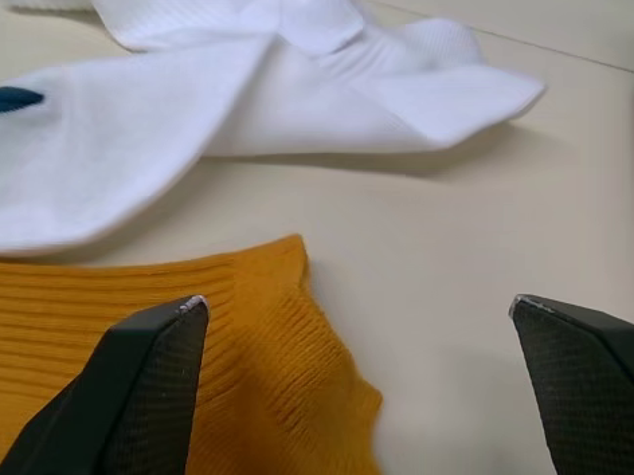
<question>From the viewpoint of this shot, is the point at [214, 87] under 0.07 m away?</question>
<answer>No.</answer>
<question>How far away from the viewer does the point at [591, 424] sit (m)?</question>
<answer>0.075 m.</answer>
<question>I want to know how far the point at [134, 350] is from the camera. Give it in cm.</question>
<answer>7.1 cm.</answer>
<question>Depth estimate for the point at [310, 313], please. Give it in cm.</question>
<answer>12.4 cm.</answer>
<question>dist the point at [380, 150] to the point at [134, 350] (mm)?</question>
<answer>131 mm.</answer>
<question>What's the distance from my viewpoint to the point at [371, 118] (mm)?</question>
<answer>180 mm.</answer>
